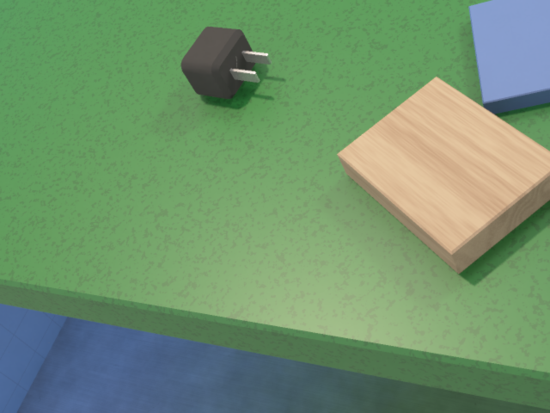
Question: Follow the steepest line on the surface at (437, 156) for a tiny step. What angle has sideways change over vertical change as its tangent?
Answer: 90 degrees

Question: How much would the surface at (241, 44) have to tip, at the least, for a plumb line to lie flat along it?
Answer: 1 degree

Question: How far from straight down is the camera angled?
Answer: 43 degrees

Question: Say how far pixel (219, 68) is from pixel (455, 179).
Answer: 5.6 in

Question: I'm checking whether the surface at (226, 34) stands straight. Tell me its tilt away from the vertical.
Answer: 88 degrees

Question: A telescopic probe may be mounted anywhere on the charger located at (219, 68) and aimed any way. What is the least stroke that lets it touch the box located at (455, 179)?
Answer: 3.0 in

